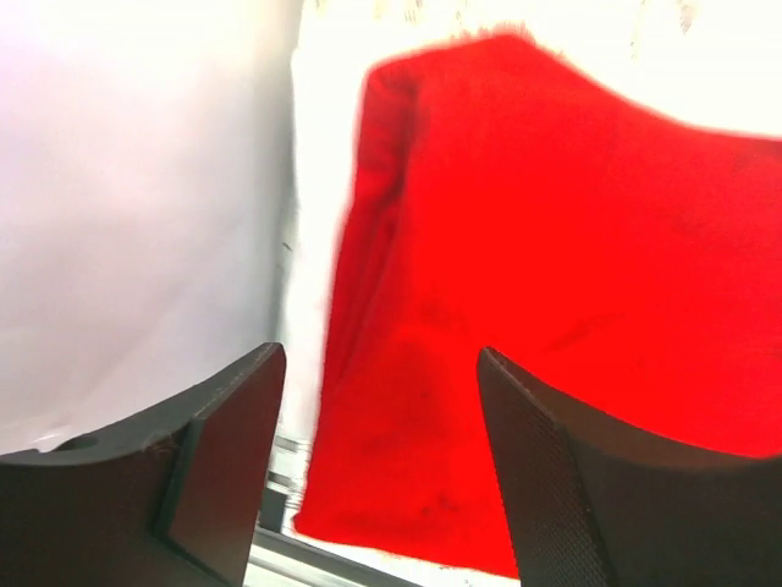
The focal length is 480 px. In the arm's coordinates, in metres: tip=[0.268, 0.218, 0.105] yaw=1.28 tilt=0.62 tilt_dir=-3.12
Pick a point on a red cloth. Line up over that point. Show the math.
Red cloth: at (539, 219)
Where the gripper would land: (415, 289)
Error right in the image ≈ 0.053 m
Error up in the image ≈ 0.033 m
Image right, in the arm's axes = (cos(yaw), sin(yaw)) = (cos(1.28), sin(1.28)) = (0.287, 0.958)
Image up, in the arm's axes = (-sin(yaw), cos(yaw)) = (-0.958, 0.287)
Move = error right · image right + error up · image up = 0.053 · (0.287, 0.958) + 0.033 · (-0.958, 0.287) = (-0.016, 0.060) m
New position = tip + move = (0.268, 0.218) + (-0.016, 0.060) = (0.252, 0.278) m
Distance to move = √((-0.016)² + 0.060²) = 0.062 m
Already lined up (within 0.02 m)? 0.062 ≥ 0.02, so no
